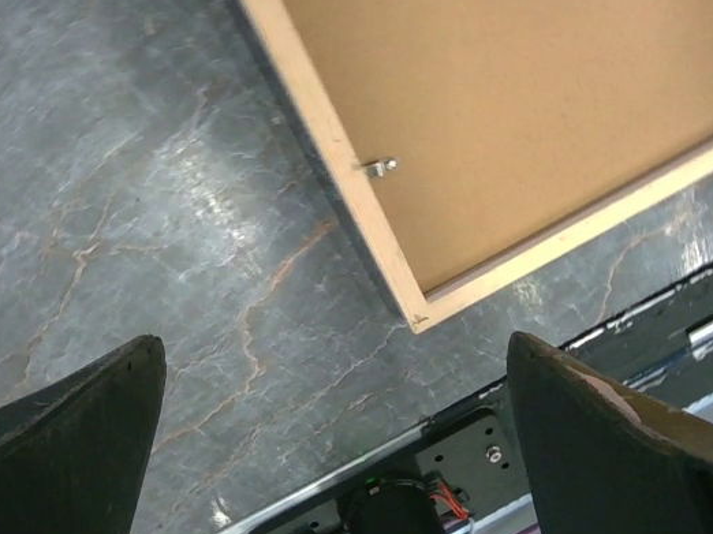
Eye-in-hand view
how far from the metal clip at x=385, y=165 are the gripper tips right now
[A] 8 cm
[B] 18 cm
[B]
